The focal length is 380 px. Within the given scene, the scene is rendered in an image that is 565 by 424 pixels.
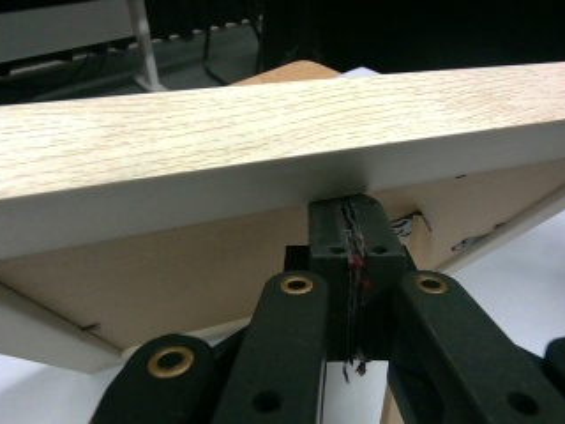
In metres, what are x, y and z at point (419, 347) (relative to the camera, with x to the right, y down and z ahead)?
(0.023, 0.023, 0.062)

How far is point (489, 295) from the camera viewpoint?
277mm

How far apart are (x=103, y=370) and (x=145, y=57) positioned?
5.382 feet

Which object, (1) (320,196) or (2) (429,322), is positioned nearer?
(2) (429,322)

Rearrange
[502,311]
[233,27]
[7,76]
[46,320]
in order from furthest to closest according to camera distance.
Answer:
1. [233,27]
2. [7,76]
3. [502,311]
4. [46,320]

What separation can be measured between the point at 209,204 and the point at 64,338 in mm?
128

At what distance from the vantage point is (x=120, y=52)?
201.5 cm

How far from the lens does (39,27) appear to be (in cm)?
152.1

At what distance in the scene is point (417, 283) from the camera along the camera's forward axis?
7.1cm

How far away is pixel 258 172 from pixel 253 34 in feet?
7.956

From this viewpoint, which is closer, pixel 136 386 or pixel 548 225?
pixel 136 386

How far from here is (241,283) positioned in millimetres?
198

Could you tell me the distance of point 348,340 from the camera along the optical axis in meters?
0.084

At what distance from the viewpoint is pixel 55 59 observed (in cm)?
181.7

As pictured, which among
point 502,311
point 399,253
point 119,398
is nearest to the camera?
point 119,398

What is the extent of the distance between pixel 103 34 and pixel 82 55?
350 mm

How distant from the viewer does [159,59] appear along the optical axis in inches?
77.82

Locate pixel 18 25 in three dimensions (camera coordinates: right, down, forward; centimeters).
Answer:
(-98.1, -69.4, 148.1)

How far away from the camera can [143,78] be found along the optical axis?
5.813 ft

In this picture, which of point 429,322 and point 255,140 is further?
point 255,140

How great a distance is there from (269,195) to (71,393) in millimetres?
203

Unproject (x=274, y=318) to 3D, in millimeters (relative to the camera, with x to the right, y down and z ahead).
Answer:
(-1, 18, 63)

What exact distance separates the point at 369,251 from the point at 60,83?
6.662ft
